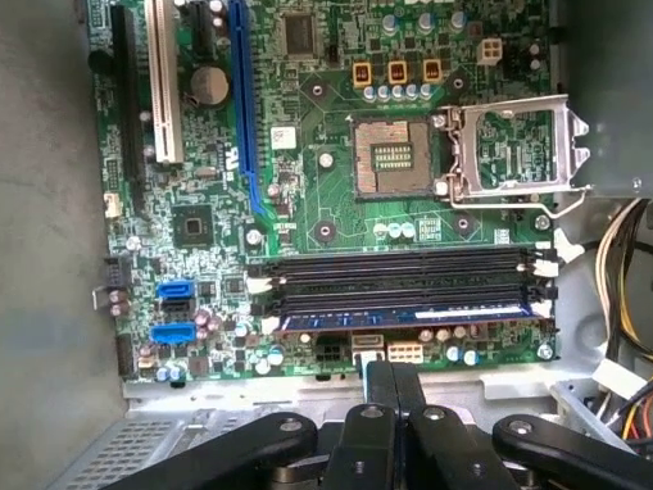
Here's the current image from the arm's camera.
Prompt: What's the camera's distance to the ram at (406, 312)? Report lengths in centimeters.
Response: 26.4 centimeters

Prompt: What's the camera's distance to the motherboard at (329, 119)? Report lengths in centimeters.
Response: 27.0 centimeters

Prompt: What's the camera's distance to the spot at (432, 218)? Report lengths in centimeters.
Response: 27.2 centimeters

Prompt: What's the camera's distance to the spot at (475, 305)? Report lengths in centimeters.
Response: 27.0 centimeters

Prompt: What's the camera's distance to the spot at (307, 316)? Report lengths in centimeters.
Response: 27.2 centimeters

